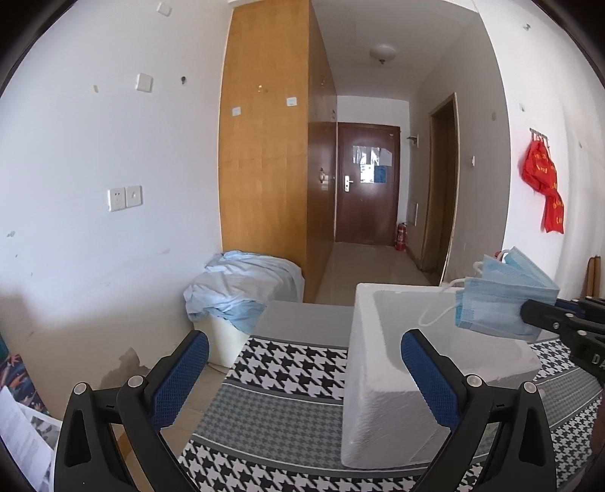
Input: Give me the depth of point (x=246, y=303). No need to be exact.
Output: 3 feet
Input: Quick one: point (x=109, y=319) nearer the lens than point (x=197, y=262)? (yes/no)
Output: yes
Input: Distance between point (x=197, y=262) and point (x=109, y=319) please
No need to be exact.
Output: 2 feet
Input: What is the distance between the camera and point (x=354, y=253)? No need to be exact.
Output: 11 feet
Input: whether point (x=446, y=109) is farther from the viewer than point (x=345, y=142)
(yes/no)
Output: no
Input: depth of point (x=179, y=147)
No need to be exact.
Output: 3 feet
